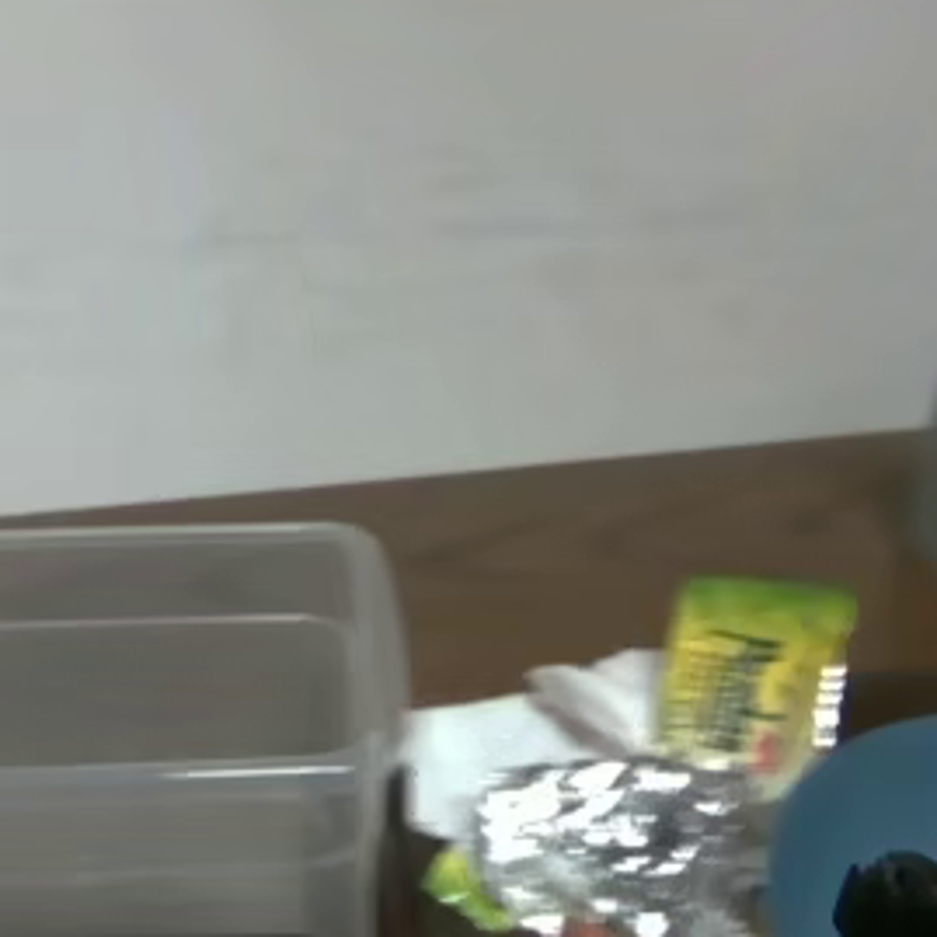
Determine the physical width of the yellow-green packet near column 761, row 628. Measure in millimeters. Answer: 53 mm
How far is the yellow-green packet near column 761, row 628 from where the picture was taken (millimeters)? Answer: 361 mm
